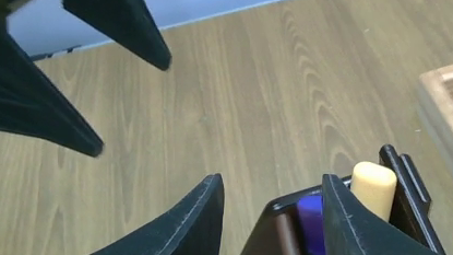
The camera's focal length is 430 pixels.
**Question:** how far is the purple cloth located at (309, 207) away from the gripper tips
A rough figure will do. Don't use digits.
**Answer:** Four inches

